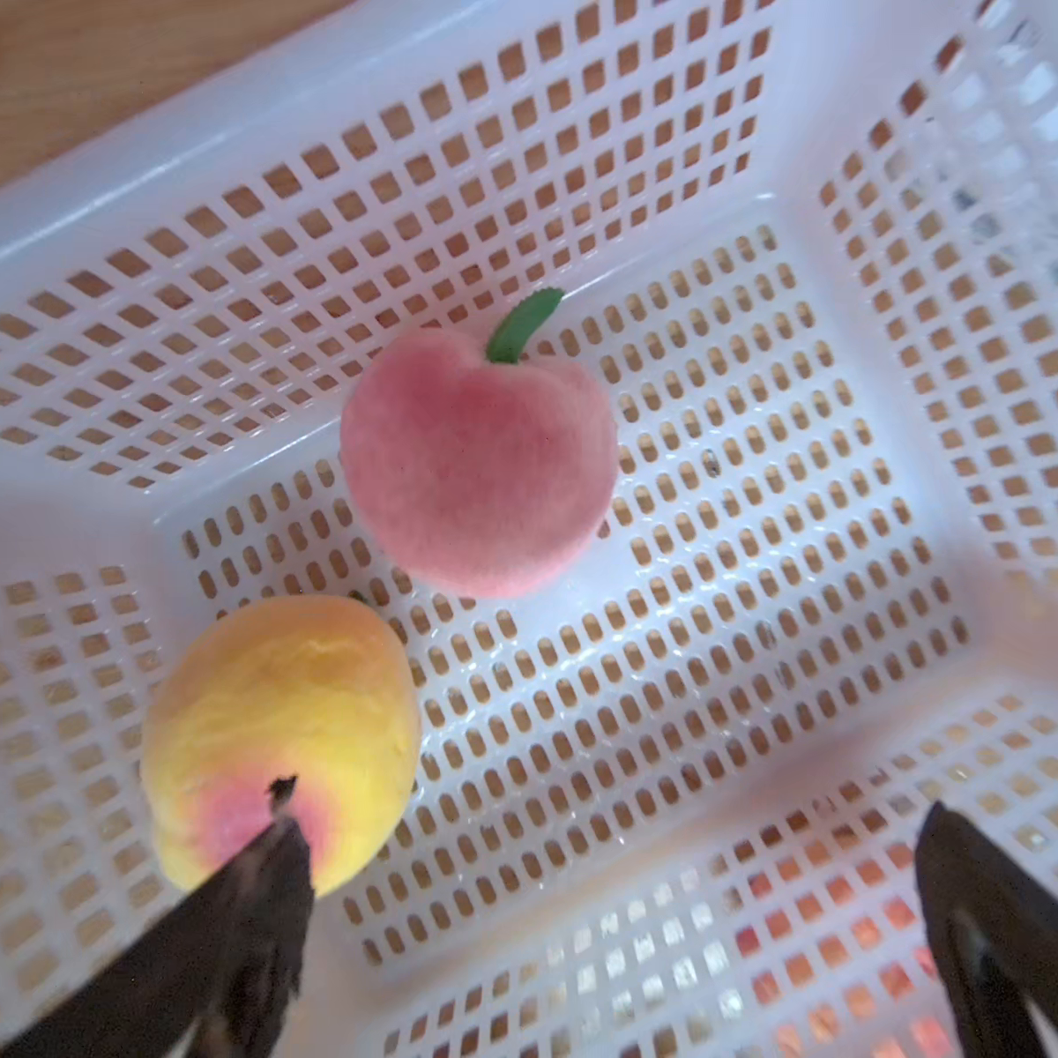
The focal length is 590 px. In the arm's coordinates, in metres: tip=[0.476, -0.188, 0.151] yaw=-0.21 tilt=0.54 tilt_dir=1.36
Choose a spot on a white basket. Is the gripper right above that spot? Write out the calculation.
White basket: at (1007, 553)
Spot straight below the gripper: (589, 683)
Gap right in the picture ~ 0.151 m
Gap up in the picture ~ 0.044 m
Picture right, in the arm's axes = (cos(yaw), sin(yaw)) = (cos(-0.21), sin(-0.21)) = (0.978, -0.208)
Picture up, in the arm's axes = (-sin(yaw), cos(yaw)) = (0.208, 0.978)
Move = gap right * picture right + gap up * picture up = 0.151 * (0.978, -0.208) + 0.044 * (0.208, 0.978) = (0.157, 0.012) m
Target = tip + move = (0.476, -0.188) + (0.157, 0.012) = (0.633, -0.176) m
Distance to move = sqrt(0.157**2 + 0.012**2) = 0.157 m
Lined up (within 0.02 m)? 0.157 >= 0.02, so no
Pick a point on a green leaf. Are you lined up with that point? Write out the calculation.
Green leaf: at (537, 306)
Spot straight below the gripper: (589, 683)
Gap right in the picture ~ -0.019 m
Gap up in the picture ~ 0.131 m
Picture right, in the arm's axes = (cos(yaw), sin(yaw)) = (cos(-0.21), sin(-0.21)) = (0.978, -0.208)
Picture up, in the arm's axes = (-sin(yaw), cos(yaw)) = (0.208, 0.978)
Move = gap right * picture right + gap up * picture up = -0.019 * (0.978, -0.208) + 0.131 * (0.208, 0.978) = (0.009, 0.132) m
Target = tip + move = (0.476, -0.188) + (0.009, 0.132) = (0.485, -0.056) m
Distance to move = sqrt(0.009**2 + 0.132**2) = 0.132 m
Lined up (within 0.02 m)? 0.132 >= 0.02, so no
